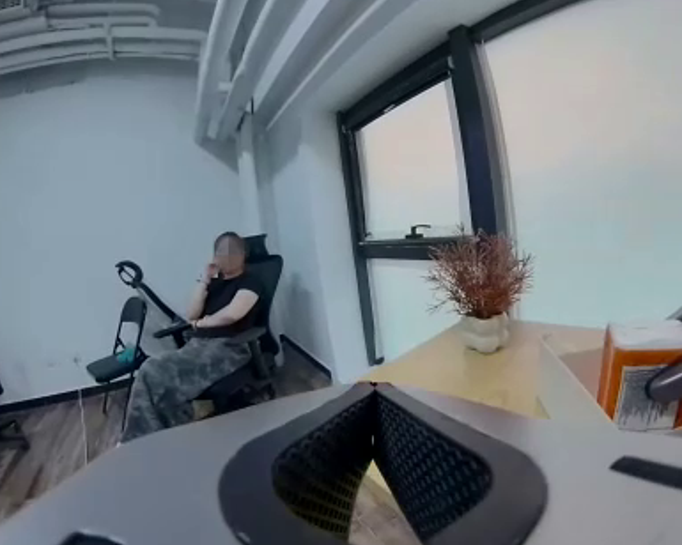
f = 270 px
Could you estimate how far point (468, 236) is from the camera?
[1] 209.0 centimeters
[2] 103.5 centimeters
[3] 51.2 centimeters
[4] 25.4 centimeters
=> 2
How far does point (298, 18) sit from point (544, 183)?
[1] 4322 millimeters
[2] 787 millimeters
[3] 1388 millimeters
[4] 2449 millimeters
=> 3
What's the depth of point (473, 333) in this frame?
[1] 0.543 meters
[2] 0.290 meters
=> 1
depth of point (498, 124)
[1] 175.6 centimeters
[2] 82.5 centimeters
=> 2
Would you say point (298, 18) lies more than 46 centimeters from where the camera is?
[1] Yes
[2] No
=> 1
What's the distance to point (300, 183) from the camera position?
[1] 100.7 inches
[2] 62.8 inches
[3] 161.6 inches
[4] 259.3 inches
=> 2
